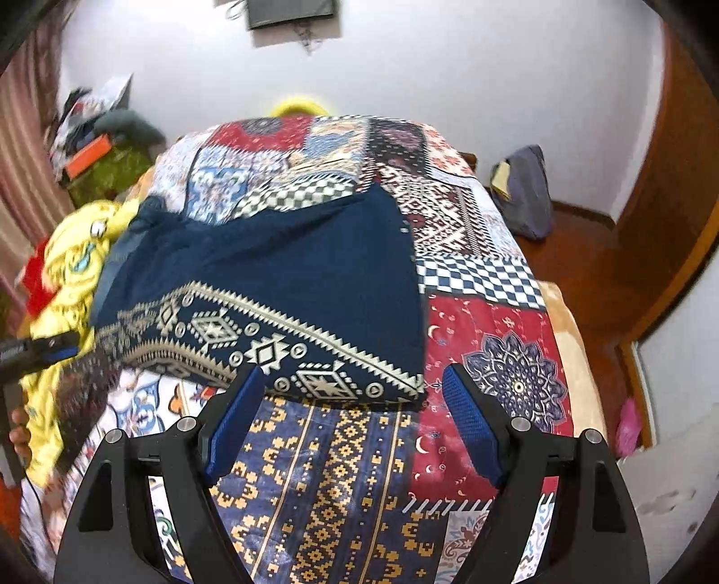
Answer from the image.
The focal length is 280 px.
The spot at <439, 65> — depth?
865 mm.
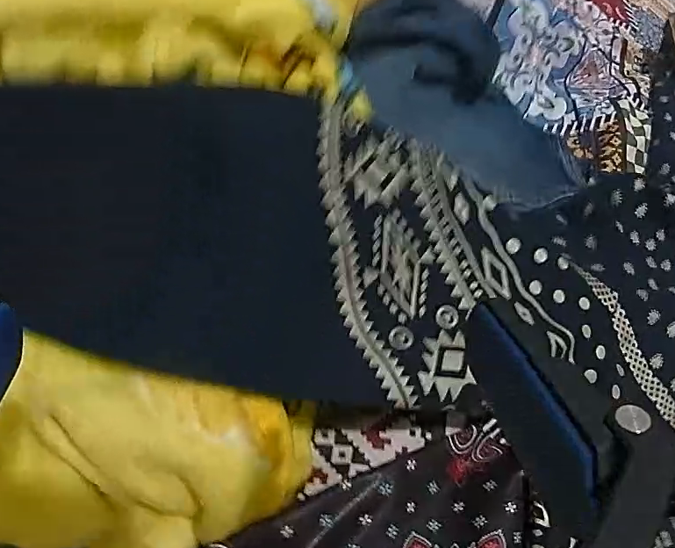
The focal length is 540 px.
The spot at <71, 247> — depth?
196 mm.
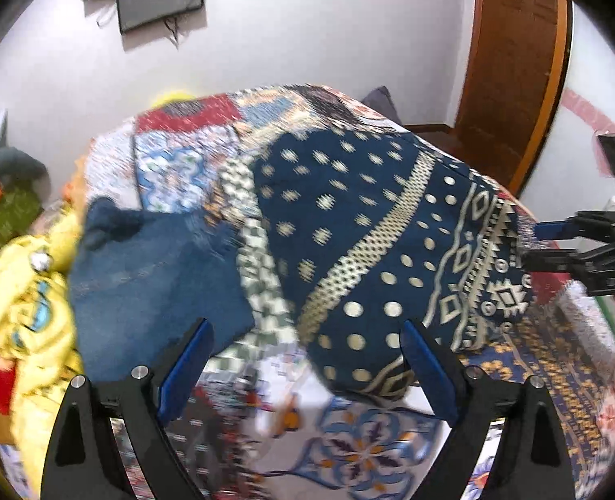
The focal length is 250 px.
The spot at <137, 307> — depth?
221 mm.
